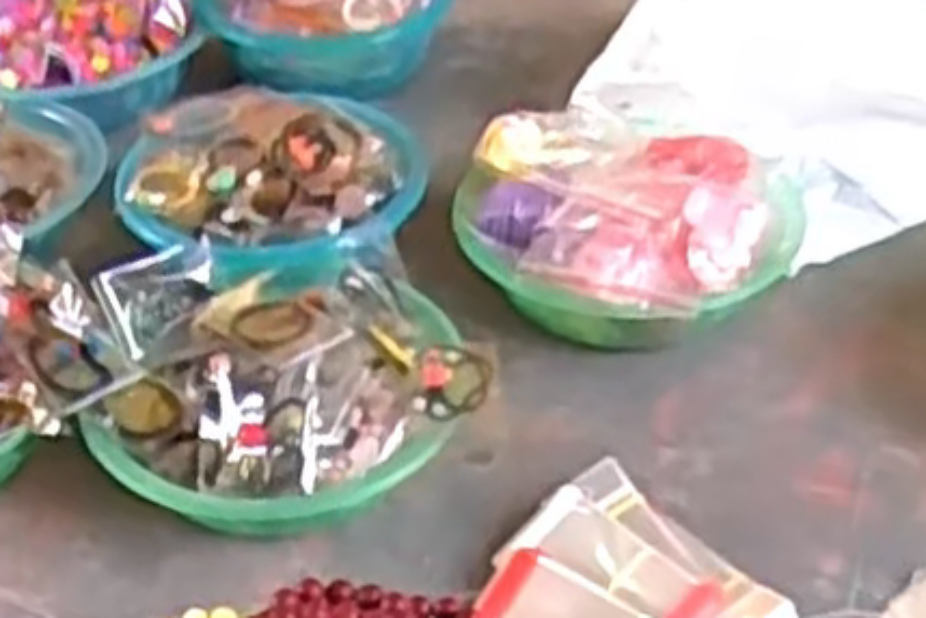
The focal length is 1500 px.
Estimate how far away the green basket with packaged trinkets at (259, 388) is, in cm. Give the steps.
Edges: (81, 411), (472, 409)
Actual size ≈ 24.9 cm
Size in pixels = √((472 - 81)² + (411 - 409)²) = 391 px
Distance = focal length · actual size / size in pixels = 1500 · 24.9 / 391 = 95.5 cm
